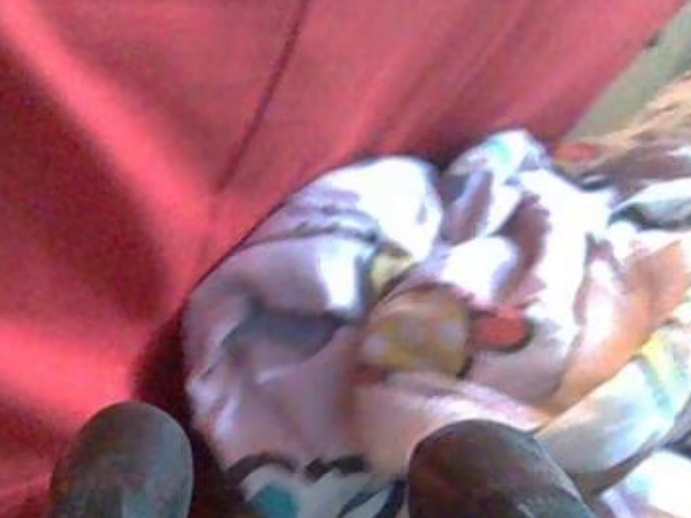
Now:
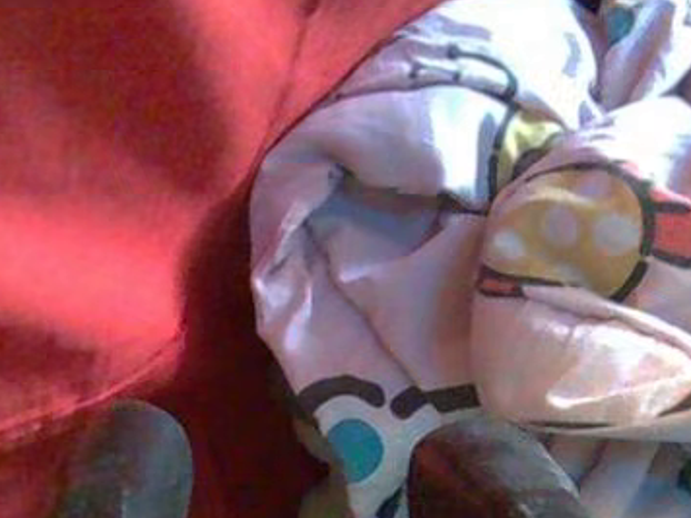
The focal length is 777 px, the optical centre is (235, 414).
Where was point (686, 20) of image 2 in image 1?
[507, 182]
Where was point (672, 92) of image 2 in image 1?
[497, 233]
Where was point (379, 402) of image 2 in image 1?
[292, 471]
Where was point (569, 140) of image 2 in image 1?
[420, 269]
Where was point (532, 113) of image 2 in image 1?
[392, 251]
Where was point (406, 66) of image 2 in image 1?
[297, 222]
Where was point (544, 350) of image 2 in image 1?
[408, 417]
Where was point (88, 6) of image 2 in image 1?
[69, 192]
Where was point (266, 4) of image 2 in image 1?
[186, 184]
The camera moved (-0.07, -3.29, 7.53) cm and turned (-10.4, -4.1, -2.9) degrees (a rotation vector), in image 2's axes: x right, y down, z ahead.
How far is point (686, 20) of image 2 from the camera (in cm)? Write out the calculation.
Same point in image 1: (507, 182)
Lens distortion: too large to triangulate
Estimated depth ≈ 37.0 cm
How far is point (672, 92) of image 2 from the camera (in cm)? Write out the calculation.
Same point in image 1: (497, 233)
Lens distortion: too large to triangulate
Estimated depth ≈ 34.5 cm
